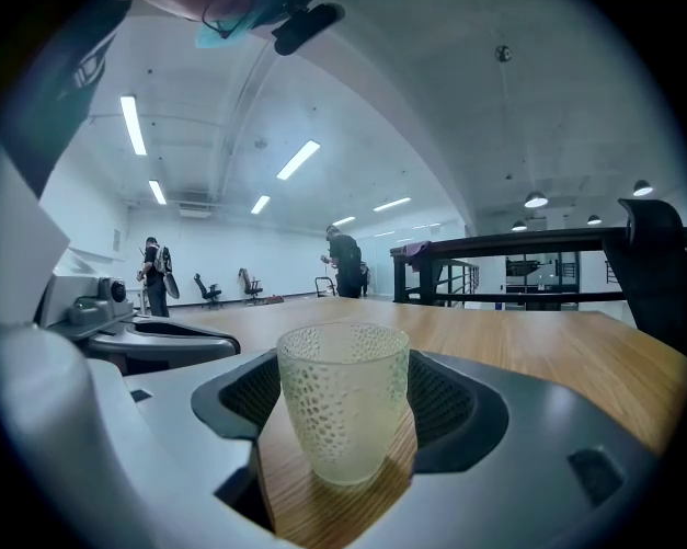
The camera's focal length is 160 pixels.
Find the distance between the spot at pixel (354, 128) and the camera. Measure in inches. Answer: 98.3
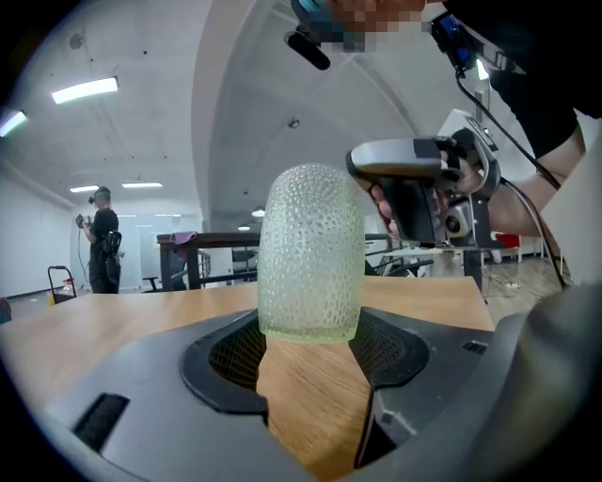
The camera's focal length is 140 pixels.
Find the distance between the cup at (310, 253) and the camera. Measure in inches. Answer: 2.9
